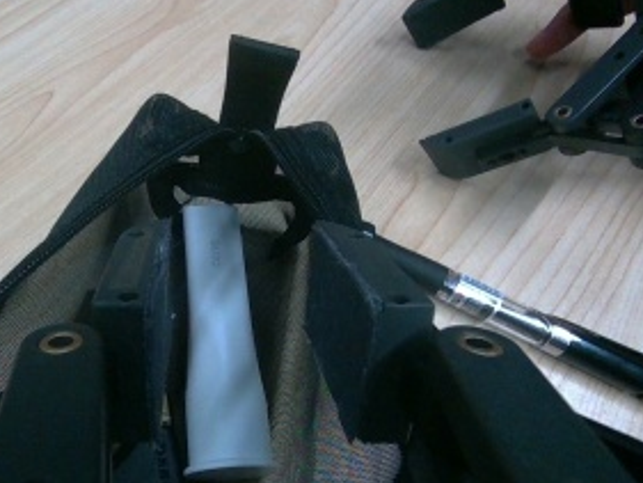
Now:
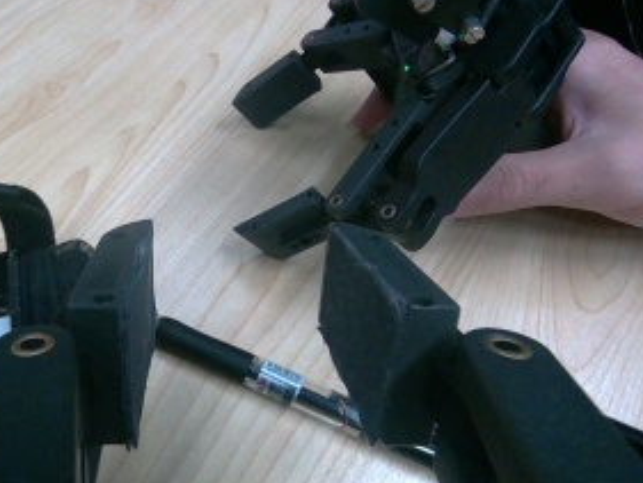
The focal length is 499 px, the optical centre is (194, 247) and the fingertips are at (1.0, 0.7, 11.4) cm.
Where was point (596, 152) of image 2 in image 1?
out of view
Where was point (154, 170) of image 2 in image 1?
[315, 81]
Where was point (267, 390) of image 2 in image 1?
[462, 304]
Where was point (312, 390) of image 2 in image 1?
[511, 307]
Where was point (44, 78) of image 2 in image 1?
out of view
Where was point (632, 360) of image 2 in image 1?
out of view
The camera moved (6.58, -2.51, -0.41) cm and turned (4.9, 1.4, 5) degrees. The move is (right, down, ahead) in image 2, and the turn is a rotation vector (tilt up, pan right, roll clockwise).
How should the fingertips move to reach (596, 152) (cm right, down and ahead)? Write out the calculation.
Match in image 1: out of view, so can't triangulate
Depth by eye ~ 17.2 cm
Right of the camera = (x - centre x) * depth / focal length = (596 - 194) * 17.2 / 499 = 13.9 cm
Down from the camera = (y - centre y) * depth / focal length = (152 - 247) * 17.2 / 499 = -3.3 cm
Offset = (right, down, depth) - fingertips = (13.9, -3.3, 17.2) - (1.0, 0.7, 11.4) = (12.9, -4.0, 5.8) cm
Is that point where the fingertips would close? no
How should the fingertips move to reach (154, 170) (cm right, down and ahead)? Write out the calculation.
Match in image 1: (315, 81)
Lens distortion: small
Without the rotation = (315, 81) rotated by (-4.9, -1.4, -5) degrees = (287, 119)
Shift in x = 287 - 154 = 133 px
Pixels from centre = 287 - 194 = 93 px
Depth = (focal length * move right - pixels from centre * move ahead) / shift = (499 * 6.58 - 93 * (-0.41)) / 133 = (3283.42 - (-38.13)) / 133 = 3321.55 / 133 = 25.0 cm
Right of the camera = (x - centre x) * depth / focal length = (154 - 194) * 25.0 / 499 = -2.0 cm
Down from the camera = (y - centre y) * depth / focal length = (170 - 247) * 25.0 / 499 = -3.9 cm
Offset = (right, down, depth) - fingertips = (-2.0, -3.9, 25.0) - (1.0, 0.7, 11.4) = (-3.0, -4.6, 13.6) cm
Is that point where the fingertips would close? no
